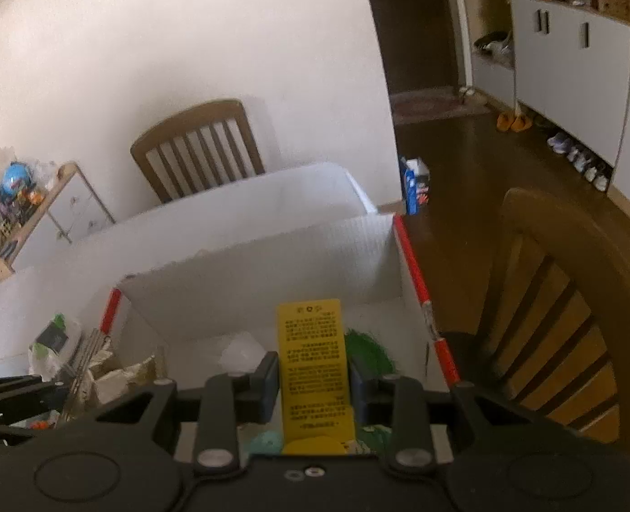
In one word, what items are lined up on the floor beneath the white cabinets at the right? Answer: Shoes
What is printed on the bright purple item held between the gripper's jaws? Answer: The item held between the jaws is yellow, not purple, and it bears dark printed text.
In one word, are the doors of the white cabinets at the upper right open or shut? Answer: Shut
Relative to the spot at (259, 19), how far back does the spot at (232, 85) sit (cm)? Answer: 15.7
